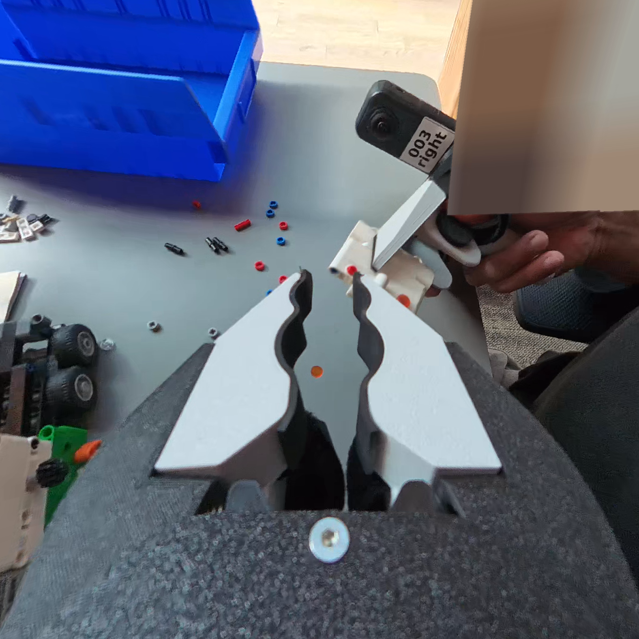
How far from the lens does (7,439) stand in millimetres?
159

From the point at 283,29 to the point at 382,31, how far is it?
0.591m

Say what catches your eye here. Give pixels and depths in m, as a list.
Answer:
- white lego assembly (356, 249): 0.182 m
- orange round stud (316, 371): 0.247 m
- grey table (135, 281): 0.280 m

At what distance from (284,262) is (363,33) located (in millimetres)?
2329

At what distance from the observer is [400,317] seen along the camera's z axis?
0.348 ft

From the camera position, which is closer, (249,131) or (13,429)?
(13,429)

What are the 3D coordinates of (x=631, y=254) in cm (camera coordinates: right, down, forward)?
(24.7, -5.1, 24.1)

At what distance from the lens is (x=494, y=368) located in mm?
424

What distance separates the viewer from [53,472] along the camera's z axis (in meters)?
0.164

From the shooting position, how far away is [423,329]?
0.101 metres

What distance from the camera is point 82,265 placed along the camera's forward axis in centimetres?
28.6

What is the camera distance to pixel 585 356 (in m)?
0.241

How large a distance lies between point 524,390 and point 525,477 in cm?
34.4

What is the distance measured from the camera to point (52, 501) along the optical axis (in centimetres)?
17.7

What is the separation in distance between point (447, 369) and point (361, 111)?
25.1 cm

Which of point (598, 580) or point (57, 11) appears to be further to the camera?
point (57, 11)

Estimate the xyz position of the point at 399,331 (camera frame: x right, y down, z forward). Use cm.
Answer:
(2.5, 0.4, 10.0)

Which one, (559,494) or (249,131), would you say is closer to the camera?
(559,494)
